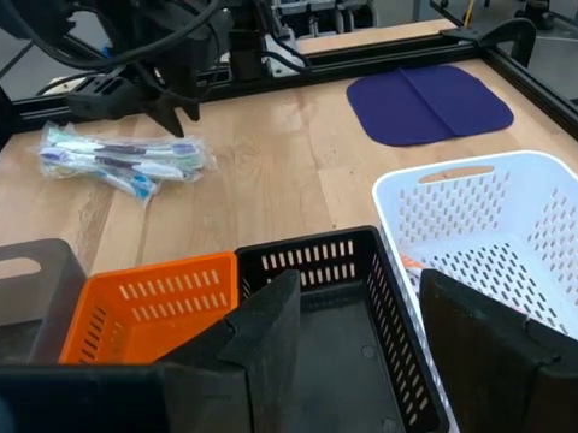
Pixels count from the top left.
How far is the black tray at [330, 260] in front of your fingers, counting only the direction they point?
0.182 metres.
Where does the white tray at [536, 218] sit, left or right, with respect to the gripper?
Right.
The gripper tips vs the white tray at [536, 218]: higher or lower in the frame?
Lower.
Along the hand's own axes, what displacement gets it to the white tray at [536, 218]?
Right 0.168 metres, down 0.057 metres and forward 0.205 metres.
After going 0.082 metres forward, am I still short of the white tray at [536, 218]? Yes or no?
Yes.
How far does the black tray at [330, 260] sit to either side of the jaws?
Left 0.003 metres.
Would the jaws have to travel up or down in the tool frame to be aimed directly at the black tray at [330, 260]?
Down.
